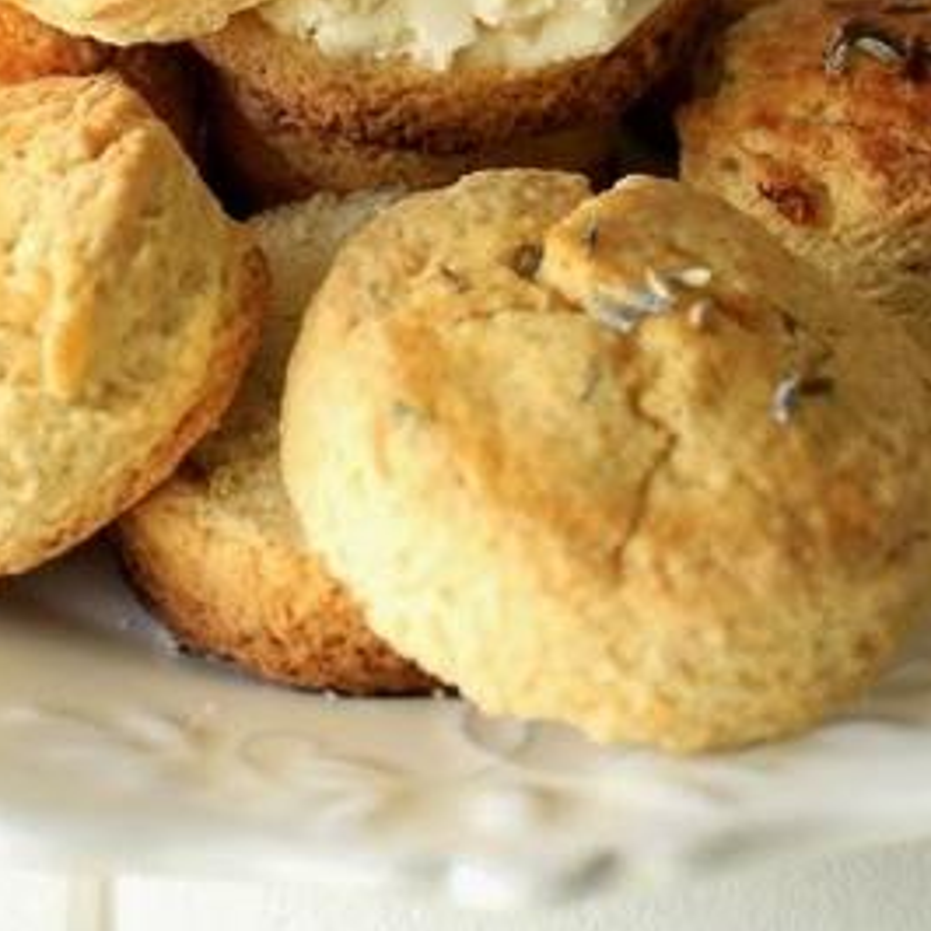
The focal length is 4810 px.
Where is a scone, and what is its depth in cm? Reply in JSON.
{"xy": [621, 460], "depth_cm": 46.5}
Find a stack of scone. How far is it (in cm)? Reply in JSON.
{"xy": [428, 190], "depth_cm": 52.0}
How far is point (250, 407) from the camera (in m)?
0.496
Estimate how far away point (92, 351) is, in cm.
47.9
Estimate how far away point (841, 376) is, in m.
0.475
